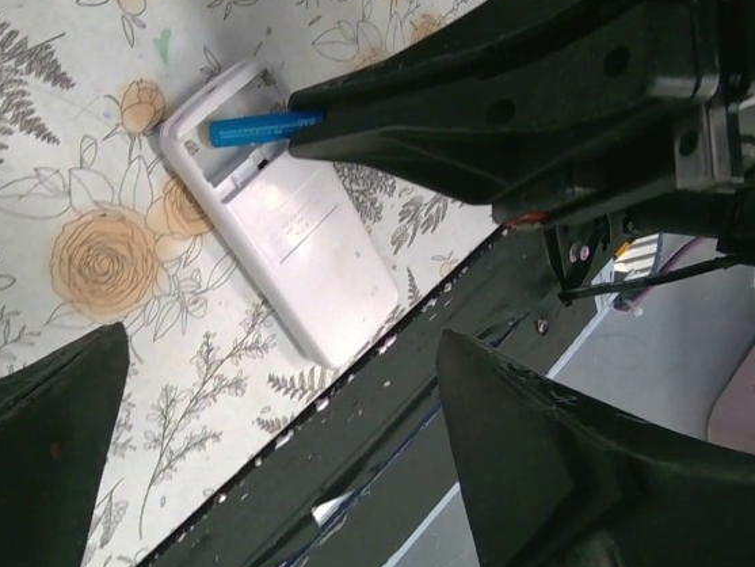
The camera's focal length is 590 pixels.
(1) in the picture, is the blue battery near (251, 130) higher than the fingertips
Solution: Yes
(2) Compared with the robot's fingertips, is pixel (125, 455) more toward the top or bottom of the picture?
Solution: Bottom
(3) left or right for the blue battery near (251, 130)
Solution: Left
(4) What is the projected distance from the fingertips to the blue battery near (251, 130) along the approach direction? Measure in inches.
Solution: 3.6 in
